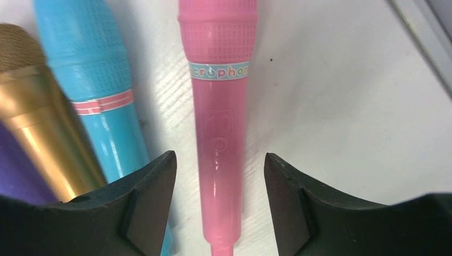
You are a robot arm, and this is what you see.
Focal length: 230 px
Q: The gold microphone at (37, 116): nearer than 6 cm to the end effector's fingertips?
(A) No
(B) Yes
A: (A) No
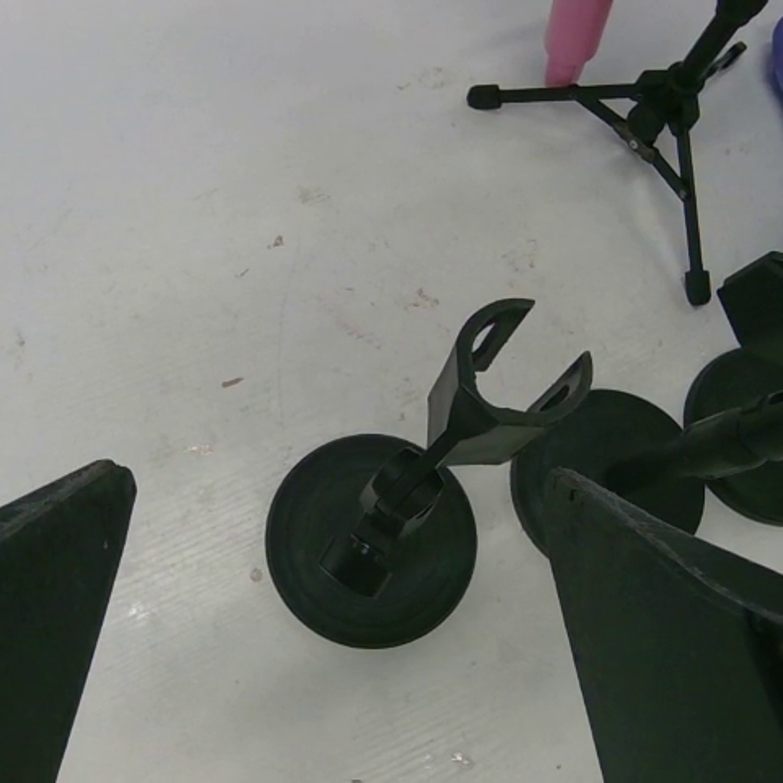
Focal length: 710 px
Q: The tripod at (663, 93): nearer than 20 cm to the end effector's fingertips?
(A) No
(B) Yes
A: (A) No
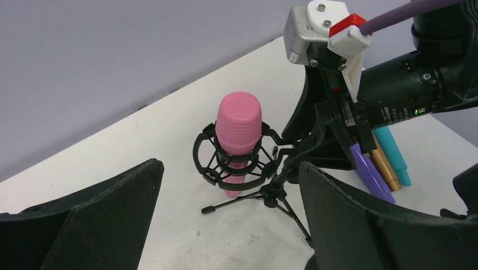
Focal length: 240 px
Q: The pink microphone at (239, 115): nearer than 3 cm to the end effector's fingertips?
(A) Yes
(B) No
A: (B) No
